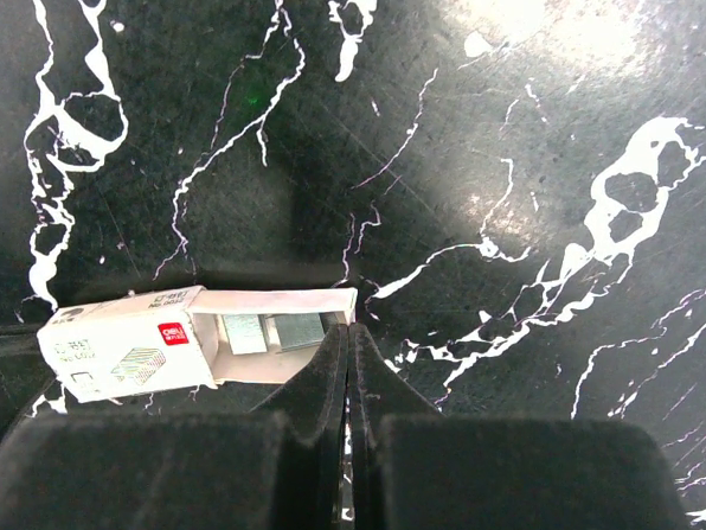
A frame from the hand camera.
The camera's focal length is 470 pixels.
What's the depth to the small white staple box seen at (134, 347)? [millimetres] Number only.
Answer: 148
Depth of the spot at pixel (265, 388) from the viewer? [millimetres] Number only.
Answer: 177
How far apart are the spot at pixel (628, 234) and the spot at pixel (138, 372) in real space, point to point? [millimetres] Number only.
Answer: 161
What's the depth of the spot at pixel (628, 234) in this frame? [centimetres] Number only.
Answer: 13.9
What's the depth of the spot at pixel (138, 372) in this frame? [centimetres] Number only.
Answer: 15.3
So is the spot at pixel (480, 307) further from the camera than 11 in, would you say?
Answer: No.
